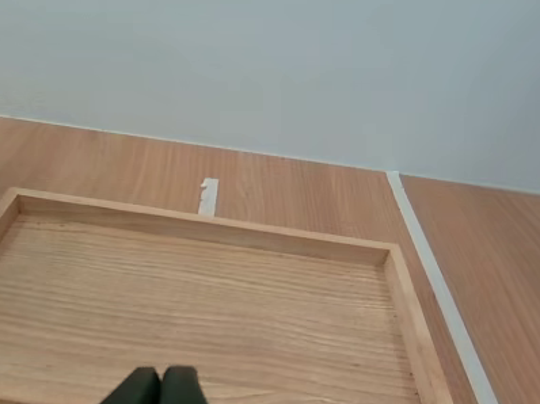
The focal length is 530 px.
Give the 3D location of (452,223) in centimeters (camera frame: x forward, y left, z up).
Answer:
(44.3, -14.8, -1.8)

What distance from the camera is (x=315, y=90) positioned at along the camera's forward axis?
0.46m

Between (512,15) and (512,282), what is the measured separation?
207mm

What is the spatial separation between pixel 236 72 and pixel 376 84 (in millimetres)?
118

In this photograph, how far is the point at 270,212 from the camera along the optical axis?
408mm

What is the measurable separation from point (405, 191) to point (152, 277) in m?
0.26

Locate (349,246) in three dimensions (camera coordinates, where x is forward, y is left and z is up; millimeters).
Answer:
(349, -51, -29)

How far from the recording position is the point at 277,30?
433mm

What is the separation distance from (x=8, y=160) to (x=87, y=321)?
0.20 m

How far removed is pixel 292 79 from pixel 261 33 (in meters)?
0.05

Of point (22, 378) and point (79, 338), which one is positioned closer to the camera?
point (22, 378)

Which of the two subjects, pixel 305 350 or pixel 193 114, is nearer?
pixel 305 350

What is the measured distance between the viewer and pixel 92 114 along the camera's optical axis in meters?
0.47

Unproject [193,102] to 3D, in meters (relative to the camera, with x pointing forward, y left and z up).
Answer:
(0.463, 0.068, 0.086)

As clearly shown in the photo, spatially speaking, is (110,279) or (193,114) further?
(193,114)

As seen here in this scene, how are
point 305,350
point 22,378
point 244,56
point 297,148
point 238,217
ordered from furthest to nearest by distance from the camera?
point 297,148 > point 244,56 > point 238,217 > point 305,350 > point 22,378

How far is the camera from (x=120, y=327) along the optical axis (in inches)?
10.55

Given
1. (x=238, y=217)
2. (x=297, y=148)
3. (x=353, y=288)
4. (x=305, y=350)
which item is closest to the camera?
(x=305, y=350)

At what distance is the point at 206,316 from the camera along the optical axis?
287 millimetres

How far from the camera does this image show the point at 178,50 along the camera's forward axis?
1.439ft

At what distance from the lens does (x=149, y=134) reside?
478 mm

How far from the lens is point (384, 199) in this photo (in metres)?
0.46

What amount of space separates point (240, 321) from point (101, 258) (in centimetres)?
9.5
